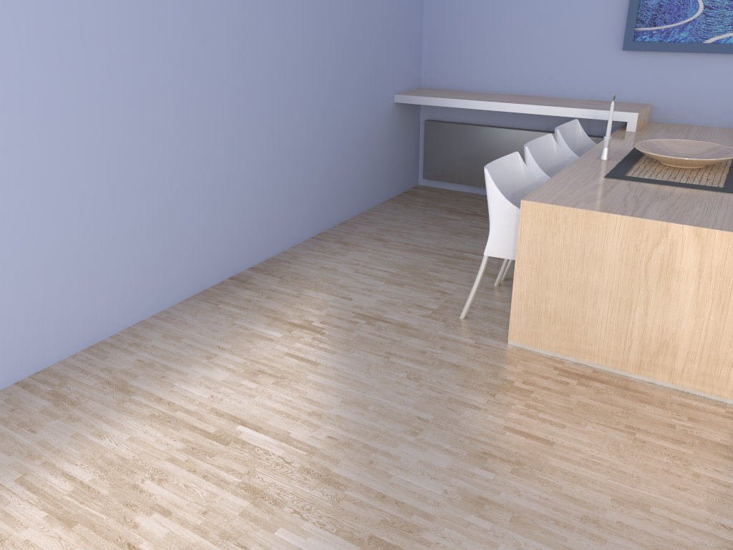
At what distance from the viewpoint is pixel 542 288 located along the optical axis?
9.38ft

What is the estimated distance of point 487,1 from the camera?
4.84 m

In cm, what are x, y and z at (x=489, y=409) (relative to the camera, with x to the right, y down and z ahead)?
(50, 54, 257)

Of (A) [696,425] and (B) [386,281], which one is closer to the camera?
(A) [696,425]

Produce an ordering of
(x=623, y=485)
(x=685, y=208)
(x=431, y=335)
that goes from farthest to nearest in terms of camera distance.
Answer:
1. (x=431, y=335)
2. (x=685, y=208)
3. (x=623, y=485)

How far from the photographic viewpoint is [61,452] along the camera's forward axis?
234cm

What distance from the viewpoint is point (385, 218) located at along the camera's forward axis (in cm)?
482

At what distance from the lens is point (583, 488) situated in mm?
2149

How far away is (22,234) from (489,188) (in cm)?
207

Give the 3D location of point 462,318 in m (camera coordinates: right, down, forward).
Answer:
(0.50, 0.23, 3.30)

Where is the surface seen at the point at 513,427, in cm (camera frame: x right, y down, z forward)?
(57, 59, 246)

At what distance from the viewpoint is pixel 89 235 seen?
9.61ft

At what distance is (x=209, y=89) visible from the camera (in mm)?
3369

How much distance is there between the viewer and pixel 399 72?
16.4 feet

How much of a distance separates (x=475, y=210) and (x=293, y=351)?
8.20 ft

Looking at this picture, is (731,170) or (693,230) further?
(731,170)

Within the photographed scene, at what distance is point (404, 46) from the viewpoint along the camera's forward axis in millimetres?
4992

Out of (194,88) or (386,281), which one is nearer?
(194,88)

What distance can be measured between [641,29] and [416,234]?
205cm

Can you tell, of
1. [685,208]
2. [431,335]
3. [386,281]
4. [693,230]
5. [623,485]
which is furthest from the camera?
[386,281]

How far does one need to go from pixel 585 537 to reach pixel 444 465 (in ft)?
1.69

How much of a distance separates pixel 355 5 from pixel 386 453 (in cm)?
320

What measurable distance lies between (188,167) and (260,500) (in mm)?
1912
